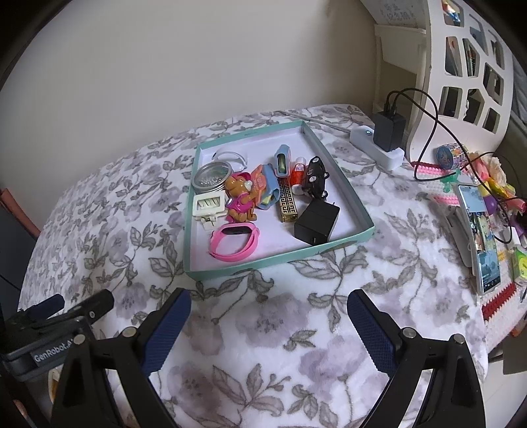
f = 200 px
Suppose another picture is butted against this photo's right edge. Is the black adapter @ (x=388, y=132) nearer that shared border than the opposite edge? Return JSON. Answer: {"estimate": "yes"}
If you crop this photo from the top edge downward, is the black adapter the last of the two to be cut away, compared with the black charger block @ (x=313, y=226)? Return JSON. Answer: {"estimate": "no"}
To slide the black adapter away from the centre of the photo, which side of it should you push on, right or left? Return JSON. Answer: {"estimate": "left"}
